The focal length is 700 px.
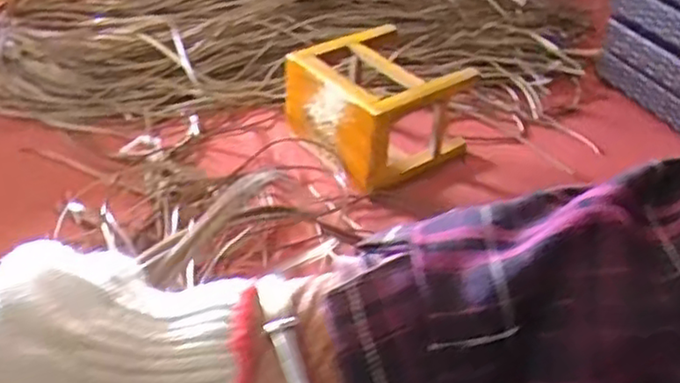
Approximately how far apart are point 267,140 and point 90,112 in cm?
44.9

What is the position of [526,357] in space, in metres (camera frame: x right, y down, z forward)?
(0.055, 0.049, 0.205)

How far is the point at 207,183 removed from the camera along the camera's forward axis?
4.522 ft

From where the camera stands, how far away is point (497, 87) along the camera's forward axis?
5.522 ft

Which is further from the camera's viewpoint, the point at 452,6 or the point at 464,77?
the point at 452,6

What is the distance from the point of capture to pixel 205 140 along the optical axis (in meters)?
1.495

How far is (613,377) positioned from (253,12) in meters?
1.807

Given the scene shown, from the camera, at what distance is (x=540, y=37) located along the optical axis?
1889mm

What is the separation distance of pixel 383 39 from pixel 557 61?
562 mm

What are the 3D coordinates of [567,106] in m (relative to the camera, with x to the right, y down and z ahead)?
(0.580, -0.217, 1.785)

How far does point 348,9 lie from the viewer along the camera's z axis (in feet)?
6.452

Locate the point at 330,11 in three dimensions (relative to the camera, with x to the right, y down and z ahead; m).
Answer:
(-0.026, -0.502, 1.951)

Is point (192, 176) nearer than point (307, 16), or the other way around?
point (192, 176)

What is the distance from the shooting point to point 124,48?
170.3 cm

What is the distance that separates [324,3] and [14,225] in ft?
3.474

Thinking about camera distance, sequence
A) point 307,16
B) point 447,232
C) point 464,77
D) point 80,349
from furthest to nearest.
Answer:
point 307,16 → point 464,77 → point 447,232 → point 80,349

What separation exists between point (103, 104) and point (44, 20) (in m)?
0.454

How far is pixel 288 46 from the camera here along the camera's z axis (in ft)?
5.831

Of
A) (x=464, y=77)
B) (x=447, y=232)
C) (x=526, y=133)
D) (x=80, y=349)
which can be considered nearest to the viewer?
(x=80, y=349)

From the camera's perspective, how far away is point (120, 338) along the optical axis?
0.655ft

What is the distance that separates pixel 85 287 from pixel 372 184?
3.810 ft

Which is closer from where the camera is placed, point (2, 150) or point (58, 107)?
point (2, 150)

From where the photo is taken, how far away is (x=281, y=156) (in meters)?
1.468
